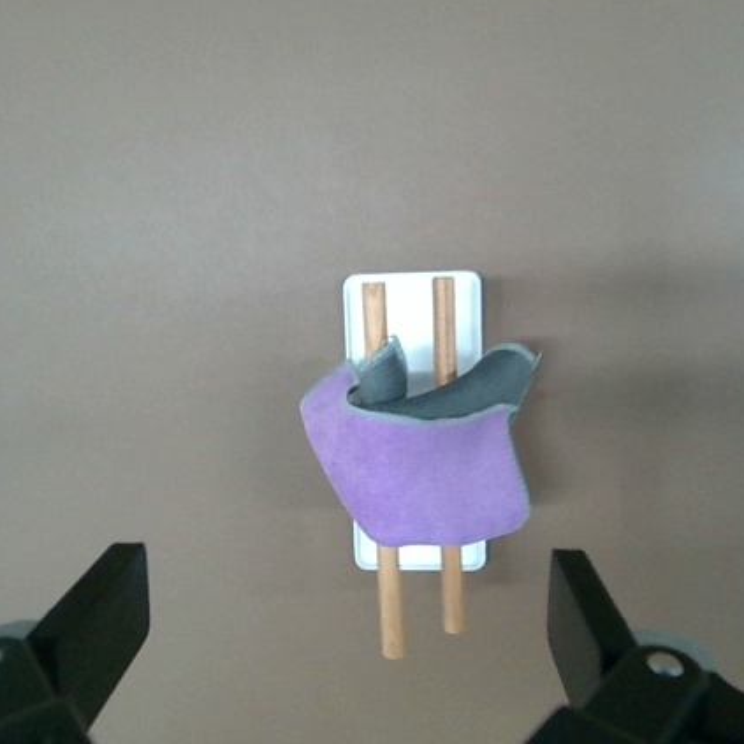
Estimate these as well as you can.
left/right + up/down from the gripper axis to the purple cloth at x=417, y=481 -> Go 2.4 centimetres right and 5.2 centimetres down.
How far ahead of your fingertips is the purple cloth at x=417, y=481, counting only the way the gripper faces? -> Approx. 24.9 centimetres.
